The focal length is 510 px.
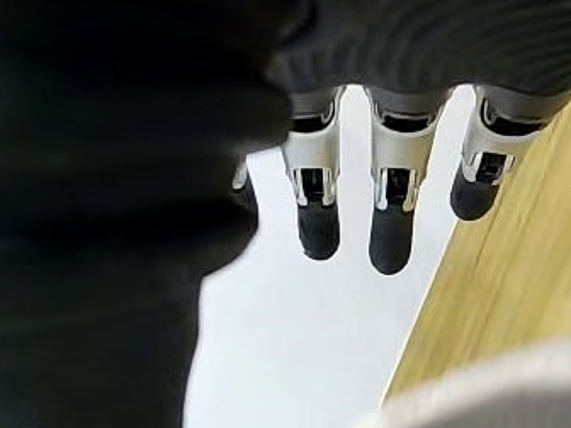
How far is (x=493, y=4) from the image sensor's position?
60 millimetres

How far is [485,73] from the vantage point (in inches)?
2.94

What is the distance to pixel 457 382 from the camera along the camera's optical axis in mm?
78

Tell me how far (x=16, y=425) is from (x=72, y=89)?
0.030 meters

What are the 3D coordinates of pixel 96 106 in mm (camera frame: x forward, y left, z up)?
(45, 15, 8)

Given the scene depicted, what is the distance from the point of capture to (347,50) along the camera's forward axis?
0.225 feet

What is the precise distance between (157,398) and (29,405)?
1.2 centimetres

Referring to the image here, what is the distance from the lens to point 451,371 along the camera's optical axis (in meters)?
0.157

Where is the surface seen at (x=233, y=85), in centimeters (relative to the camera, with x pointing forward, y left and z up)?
(5.1, 0.5, 1.2)

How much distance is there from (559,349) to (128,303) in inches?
2.70

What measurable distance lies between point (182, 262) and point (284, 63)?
0.097ft

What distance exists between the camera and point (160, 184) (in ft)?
0.167

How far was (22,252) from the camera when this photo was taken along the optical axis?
0.046m

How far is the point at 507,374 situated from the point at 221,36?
0.066 metres

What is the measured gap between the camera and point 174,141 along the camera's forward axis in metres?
0.049

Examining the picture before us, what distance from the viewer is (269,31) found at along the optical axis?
53 mm

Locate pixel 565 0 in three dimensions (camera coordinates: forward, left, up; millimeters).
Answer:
(59, -32, 25)
